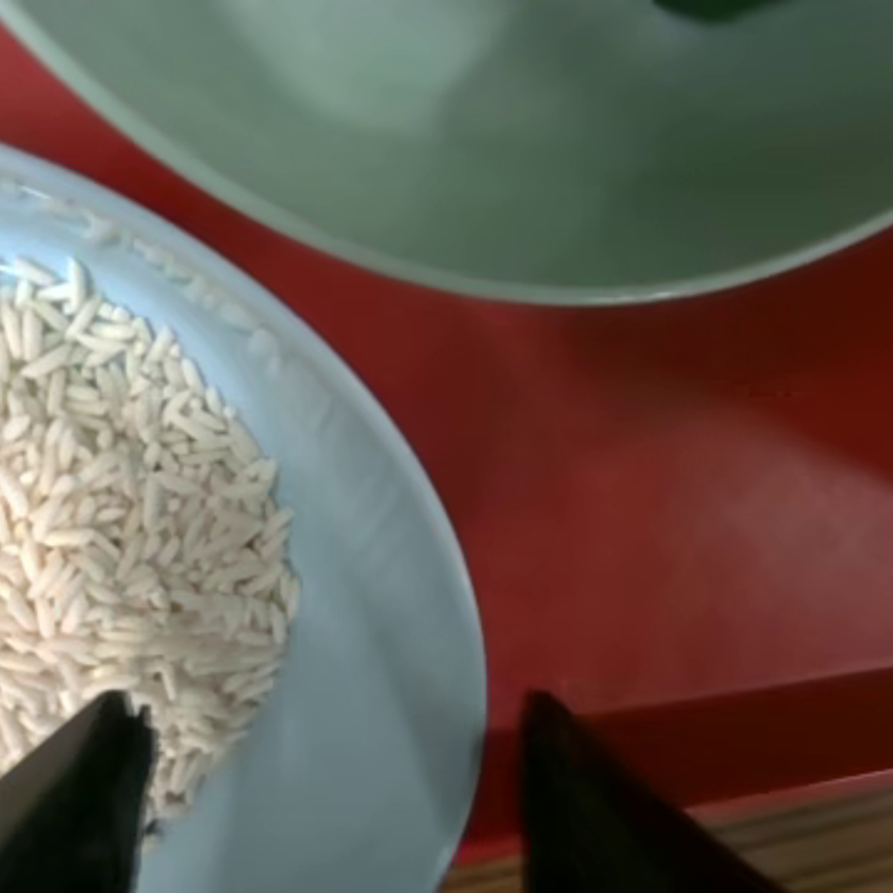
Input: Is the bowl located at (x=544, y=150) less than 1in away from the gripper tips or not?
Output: Nope.
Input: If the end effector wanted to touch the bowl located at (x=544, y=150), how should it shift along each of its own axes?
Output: Right by 1.1in / up by 2.4in / forward by 1.7in.
